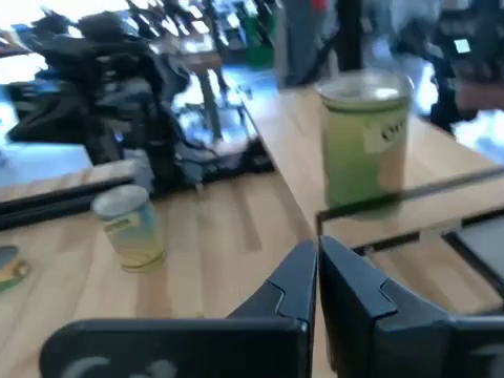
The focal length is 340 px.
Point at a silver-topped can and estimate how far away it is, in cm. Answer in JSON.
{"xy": [366, 96], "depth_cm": 23.1}
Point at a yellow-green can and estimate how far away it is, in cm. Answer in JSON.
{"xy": [122, 206], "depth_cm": 42.4}
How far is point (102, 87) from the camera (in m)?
0.422
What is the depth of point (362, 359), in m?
0.063
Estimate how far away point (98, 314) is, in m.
0.407
